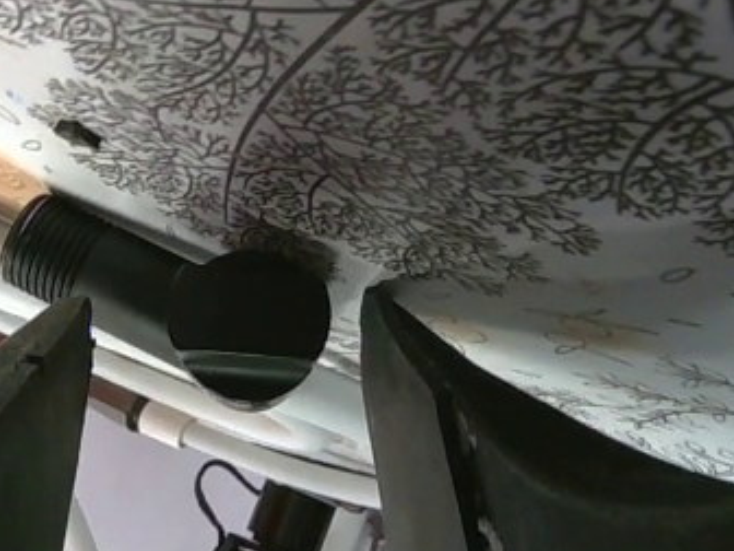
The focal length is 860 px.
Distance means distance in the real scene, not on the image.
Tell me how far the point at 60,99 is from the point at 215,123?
0.027m

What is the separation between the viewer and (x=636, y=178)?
80mm

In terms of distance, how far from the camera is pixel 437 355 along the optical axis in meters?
0.115

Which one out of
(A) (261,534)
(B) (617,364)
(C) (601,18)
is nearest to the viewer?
(C) (601,18)

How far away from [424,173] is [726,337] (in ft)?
0.140

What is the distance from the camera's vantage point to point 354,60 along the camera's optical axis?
0.077m

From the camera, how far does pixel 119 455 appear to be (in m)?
0.971

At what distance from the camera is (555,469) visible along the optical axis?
7.9cm

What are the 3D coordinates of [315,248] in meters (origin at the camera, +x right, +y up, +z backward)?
(-0.008, 0.004, -0.136)

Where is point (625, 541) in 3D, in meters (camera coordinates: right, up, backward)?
(0.014, -0.015, -0.052)

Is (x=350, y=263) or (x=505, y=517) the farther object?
(x=350, y=263)

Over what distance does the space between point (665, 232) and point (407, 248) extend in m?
0.039

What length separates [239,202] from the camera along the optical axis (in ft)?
0.423

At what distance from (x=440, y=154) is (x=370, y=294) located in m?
0.054

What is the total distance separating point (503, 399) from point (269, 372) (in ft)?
0.146

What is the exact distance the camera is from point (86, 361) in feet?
0.438

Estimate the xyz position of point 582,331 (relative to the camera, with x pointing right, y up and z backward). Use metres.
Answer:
(0.029, -0.008, -0.127)

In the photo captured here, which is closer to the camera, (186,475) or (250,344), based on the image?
(250,344)

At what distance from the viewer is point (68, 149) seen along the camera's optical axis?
0.443 feet

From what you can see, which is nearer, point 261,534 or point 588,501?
point 588,501

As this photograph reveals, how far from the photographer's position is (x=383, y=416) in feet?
0.416

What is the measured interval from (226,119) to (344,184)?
0.055 feet

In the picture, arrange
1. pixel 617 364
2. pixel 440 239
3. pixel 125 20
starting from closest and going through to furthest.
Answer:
pixel 125 20, pixel 440 239, pixel 617 364
